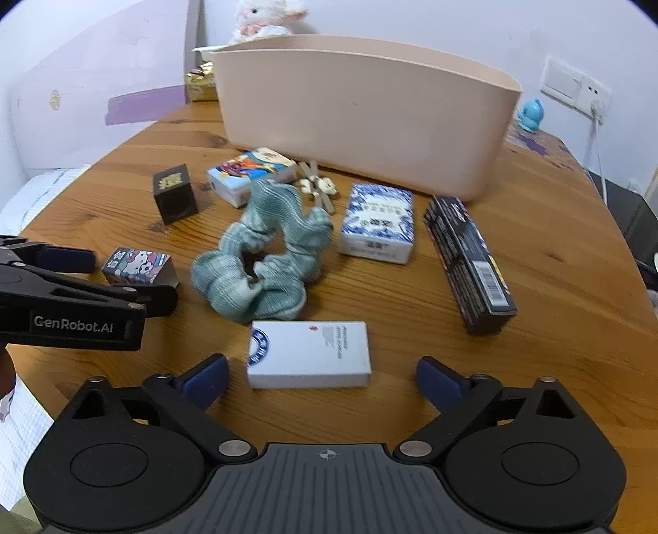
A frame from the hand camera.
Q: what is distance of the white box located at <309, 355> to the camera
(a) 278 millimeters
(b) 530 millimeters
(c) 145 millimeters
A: c
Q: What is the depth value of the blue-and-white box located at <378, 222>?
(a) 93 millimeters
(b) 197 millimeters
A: b
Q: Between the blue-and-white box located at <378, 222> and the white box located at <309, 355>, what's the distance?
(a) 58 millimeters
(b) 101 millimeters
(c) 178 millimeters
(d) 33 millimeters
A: b
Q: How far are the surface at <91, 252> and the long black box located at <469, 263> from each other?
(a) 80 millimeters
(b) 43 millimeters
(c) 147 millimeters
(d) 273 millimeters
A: d
